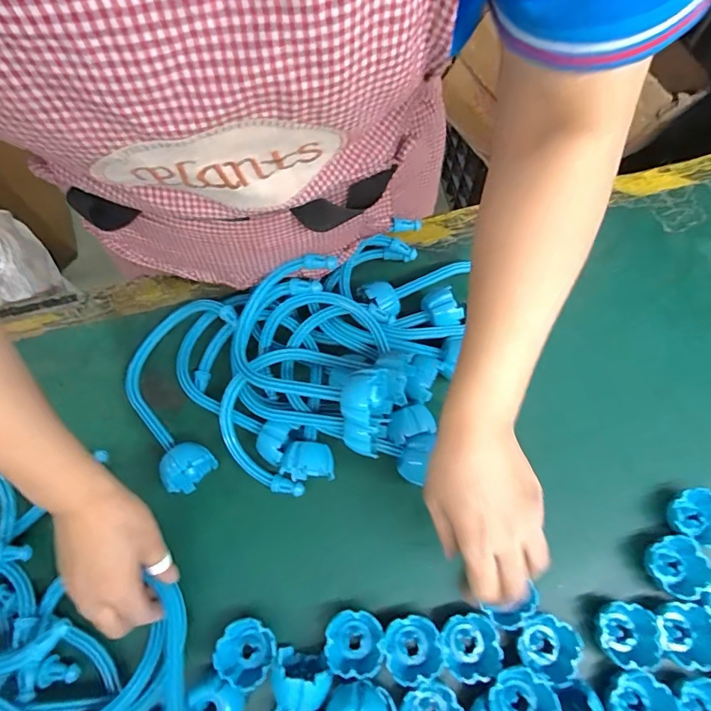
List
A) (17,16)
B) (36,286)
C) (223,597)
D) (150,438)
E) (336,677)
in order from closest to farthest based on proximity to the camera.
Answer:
1. (17,16)
2. (336,677)
3. (223,597)
4. (150,438)
5. (36,286)

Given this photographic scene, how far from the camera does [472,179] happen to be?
1.226m

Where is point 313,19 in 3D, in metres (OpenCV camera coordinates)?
(-0.015, -0.119, 0.162)

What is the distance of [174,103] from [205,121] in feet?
0.044

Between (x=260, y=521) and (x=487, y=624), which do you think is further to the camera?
(x=260, y=521)

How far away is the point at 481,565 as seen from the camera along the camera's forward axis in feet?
1.013

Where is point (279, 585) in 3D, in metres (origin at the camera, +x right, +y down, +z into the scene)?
(-0.070, 0.211, 0.419)

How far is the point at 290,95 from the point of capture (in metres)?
0.191

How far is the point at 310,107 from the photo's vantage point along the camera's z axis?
0.202m

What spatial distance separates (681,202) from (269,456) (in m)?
0.597

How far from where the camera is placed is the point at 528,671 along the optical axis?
1.210 feet

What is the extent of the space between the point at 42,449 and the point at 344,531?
266 millimetres

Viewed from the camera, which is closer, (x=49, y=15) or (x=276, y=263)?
(x=49, y=15)

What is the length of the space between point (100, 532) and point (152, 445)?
170 millimetres

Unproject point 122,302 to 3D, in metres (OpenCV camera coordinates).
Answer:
(-0.273, -0.062, 0.535)

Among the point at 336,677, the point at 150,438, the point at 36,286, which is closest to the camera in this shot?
the point at 336,677

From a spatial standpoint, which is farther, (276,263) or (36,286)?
(36,286)

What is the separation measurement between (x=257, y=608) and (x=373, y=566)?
11.1cm

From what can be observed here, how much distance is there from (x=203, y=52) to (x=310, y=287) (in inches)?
11.26

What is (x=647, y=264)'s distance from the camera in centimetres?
56.5

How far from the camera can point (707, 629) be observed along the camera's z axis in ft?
1.266

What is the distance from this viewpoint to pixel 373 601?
41.6 centimetres

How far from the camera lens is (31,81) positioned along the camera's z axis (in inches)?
6.78
